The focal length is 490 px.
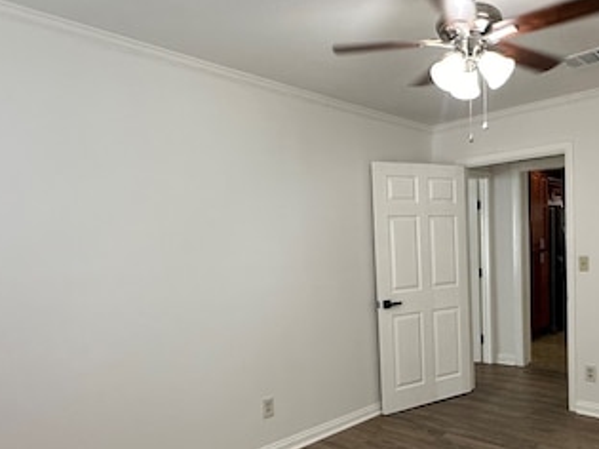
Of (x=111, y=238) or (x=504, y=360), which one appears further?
(x=504, y=360)

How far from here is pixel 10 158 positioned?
2.52 m

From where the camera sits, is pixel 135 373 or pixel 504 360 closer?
pixel 135 373

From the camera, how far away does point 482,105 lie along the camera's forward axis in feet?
12.6

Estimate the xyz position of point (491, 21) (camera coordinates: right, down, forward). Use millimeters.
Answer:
(766, -785, 1905)

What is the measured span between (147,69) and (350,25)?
1.14 m

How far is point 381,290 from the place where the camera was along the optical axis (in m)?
3.84

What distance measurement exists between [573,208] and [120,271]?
10.1ft

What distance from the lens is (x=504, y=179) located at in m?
5.10

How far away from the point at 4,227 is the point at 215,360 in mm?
1251

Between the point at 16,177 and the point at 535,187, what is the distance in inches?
213

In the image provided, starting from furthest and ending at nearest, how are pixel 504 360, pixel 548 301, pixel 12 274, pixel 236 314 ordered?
pixel 548 301 → pixel 504 360 → pixel 236 314 → pixel 12 274

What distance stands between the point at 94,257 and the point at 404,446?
7.26 feet

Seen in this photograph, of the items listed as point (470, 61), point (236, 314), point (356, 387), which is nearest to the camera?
point (470, 61)

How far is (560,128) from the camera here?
3557mm

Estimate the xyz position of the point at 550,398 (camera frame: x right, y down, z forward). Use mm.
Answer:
(2159, 1492, 3736)

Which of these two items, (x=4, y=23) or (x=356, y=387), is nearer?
(x=4, y=23)

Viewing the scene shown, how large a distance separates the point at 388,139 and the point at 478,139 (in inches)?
30.9

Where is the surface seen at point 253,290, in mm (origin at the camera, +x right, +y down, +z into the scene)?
(-258, 441, 3266)

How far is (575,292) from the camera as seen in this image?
134 inches

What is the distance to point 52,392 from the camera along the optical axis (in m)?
2.53

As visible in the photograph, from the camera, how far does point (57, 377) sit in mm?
2545

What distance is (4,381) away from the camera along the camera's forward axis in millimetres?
2417
